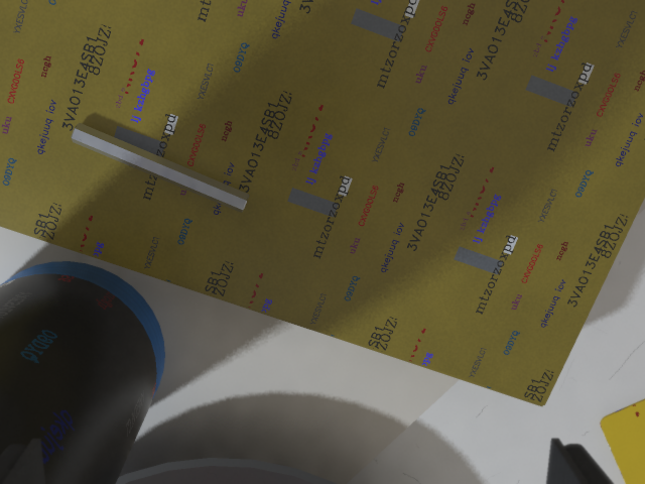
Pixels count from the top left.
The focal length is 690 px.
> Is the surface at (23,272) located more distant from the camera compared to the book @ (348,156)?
Yes.
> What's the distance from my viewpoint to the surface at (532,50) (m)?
About 0.190 meters.
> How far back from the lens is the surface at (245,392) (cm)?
The surface at (245,392) sits about 24.7 centimeters away.
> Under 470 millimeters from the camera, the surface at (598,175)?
Yes.
